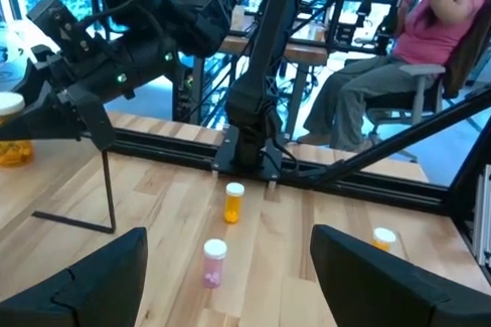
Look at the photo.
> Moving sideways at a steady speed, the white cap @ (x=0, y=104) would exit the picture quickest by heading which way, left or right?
left
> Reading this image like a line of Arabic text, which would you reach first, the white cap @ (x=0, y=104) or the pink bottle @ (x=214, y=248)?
the pink bottle
